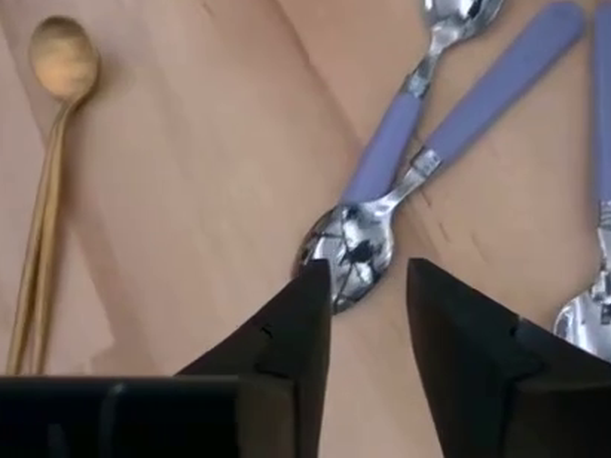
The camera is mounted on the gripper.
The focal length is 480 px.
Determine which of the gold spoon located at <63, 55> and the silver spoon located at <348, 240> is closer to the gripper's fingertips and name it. silver spoon
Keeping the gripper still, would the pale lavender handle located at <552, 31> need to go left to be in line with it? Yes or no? yes
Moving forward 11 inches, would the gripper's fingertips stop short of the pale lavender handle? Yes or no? no
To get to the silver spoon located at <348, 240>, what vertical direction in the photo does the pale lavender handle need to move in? down
